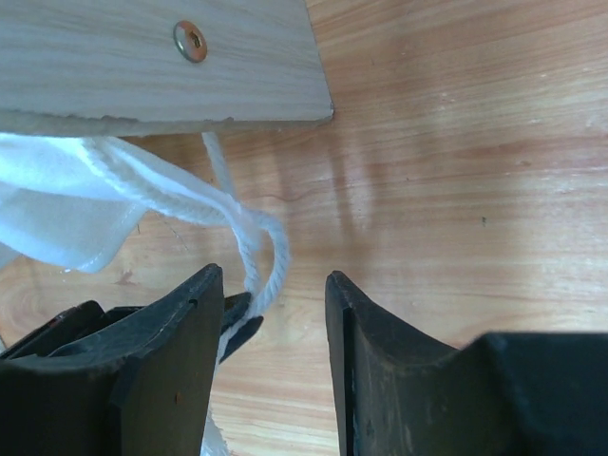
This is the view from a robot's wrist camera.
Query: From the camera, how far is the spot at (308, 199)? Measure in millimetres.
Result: approx. 223mm
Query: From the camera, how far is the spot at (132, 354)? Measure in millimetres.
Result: approx. 72mm
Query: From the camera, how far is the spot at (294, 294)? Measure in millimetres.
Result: approx. 240mm
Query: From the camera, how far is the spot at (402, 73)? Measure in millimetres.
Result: approx. 187mm
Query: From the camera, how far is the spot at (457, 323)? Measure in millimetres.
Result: approx. 201mm
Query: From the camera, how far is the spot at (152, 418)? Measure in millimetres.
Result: approx. 72mm
